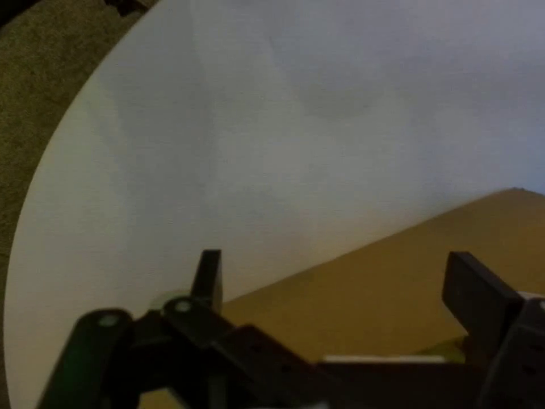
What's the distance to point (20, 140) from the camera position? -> 147.4 centimetres, roughly.
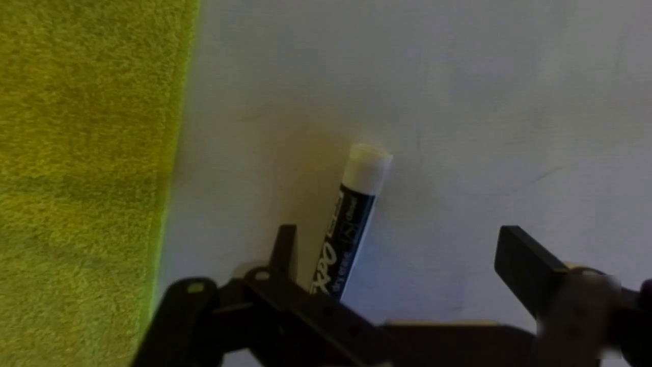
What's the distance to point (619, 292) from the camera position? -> 11.4 centimetres, roughly.
